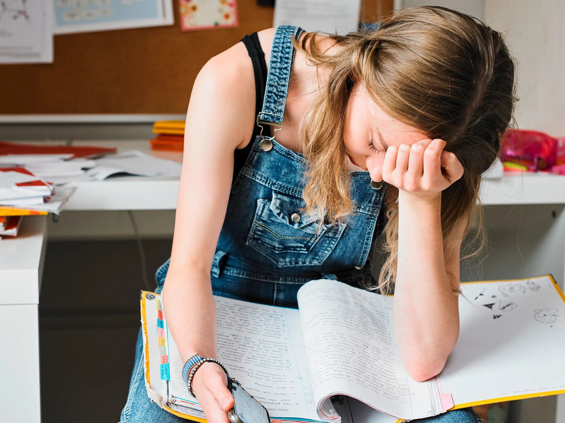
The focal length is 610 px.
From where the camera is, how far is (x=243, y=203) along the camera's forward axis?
0.85 metres

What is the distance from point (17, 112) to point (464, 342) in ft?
4.27

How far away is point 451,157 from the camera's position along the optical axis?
664 mm

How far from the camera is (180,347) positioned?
678mm

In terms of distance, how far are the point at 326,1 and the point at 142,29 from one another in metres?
0.50

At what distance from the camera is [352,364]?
0.67m

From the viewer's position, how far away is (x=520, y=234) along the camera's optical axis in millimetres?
1262

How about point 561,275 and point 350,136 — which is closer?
point 350,136

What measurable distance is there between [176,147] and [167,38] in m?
0.39

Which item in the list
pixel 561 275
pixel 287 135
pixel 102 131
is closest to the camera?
pixel 287 135

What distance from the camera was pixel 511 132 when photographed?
94 cm

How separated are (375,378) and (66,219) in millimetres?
1187

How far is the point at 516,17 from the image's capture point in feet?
4.48

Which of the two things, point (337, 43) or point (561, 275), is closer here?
point (337, 43)

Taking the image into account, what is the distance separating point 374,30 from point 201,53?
1010 mm

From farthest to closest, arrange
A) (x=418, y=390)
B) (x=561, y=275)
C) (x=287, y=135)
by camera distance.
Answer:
(x=561, y=275), (x=287, y=135), (x=418, y=390)

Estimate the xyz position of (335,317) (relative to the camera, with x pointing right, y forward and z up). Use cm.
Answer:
(6, 74, -13)

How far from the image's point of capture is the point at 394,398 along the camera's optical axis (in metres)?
0.67

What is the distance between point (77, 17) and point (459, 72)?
4.02ft

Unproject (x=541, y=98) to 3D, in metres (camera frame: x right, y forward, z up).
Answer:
(0.54, 1.28, 0.23)

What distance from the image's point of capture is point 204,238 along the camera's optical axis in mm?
759

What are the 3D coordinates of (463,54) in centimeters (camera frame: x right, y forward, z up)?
(19, 63, 16)

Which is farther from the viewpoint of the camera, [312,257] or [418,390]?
[312,257]
